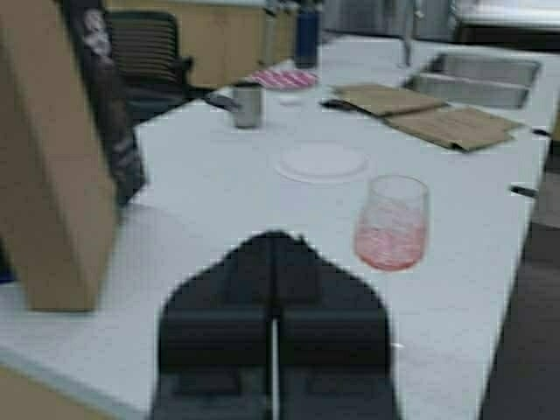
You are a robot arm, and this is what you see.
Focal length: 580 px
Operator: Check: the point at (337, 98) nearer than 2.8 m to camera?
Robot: Yes
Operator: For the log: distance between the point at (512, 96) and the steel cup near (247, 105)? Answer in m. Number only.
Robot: 0.87
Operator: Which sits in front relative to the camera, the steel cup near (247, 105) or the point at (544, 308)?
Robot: steel cup near (247, 105)
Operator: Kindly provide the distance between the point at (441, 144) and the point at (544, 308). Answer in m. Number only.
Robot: 1.19
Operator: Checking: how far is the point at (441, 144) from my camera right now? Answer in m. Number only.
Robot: 1.32
